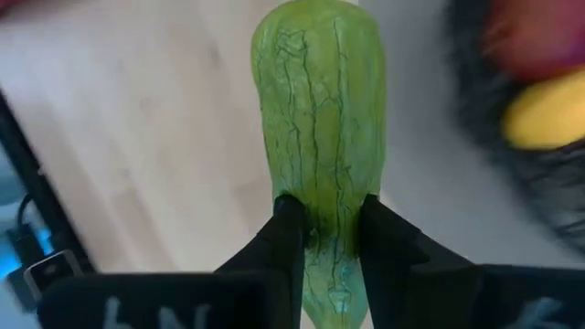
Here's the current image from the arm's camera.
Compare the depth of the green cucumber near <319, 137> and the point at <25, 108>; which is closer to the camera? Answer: the green cucumber near <319, 137>
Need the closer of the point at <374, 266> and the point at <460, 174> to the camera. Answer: the point at <374, 266>
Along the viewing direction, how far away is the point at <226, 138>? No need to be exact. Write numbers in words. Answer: two hundred ninety-two millimetres
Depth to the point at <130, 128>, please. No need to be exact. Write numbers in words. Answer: three hundred two millimetres
